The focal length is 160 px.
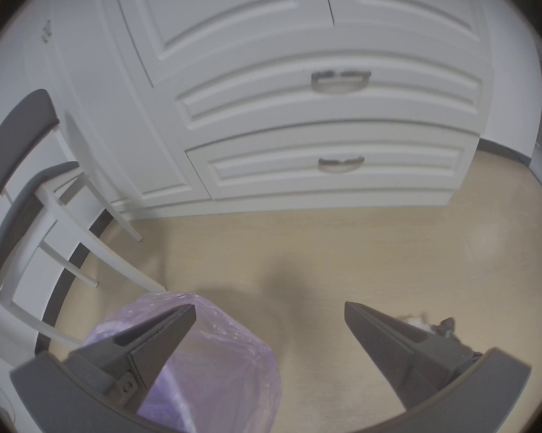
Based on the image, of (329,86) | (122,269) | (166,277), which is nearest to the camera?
(329,86)

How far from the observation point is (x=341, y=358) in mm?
225

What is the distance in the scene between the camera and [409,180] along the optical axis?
1.168 feet

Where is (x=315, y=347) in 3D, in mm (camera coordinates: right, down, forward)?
(88, 252, 253)

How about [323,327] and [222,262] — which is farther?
[222,262]

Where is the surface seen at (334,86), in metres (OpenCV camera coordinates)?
(0.119, -0.244, 0.248)

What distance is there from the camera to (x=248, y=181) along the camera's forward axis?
0.455 m

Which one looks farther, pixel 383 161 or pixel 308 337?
pixel 383 161

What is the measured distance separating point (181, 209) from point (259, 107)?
0.497m

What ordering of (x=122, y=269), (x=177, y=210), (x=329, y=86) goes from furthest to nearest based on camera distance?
(x=177, y=210)
(x=122, y=269)
(x=329, y=86)

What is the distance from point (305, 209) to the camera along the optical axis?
514 millimetres

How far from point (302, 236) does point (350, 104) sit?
337mm

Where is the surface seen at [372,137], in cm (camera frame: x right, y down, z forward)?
(22.3, -17.6, 30.6)

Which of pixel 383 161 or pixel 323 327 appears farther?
pixel 383 161

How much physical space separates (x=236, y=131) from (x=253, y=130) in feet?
0.136

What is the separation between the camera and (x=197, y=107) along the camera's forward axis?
0.310 meters

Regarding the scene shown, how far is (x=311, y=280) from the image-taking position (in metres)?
0.354

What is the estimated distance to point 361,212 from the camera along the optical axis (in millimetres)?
456

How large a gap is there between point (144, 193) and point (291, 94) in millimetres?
644

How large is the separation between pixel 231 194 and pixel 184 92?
308 millimetres

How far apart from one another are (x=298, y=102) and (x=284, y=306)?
42.6cm

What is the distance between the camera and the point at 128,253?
0.568 m

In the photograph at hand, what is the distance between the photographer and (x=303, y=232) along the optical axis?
45.6 cm
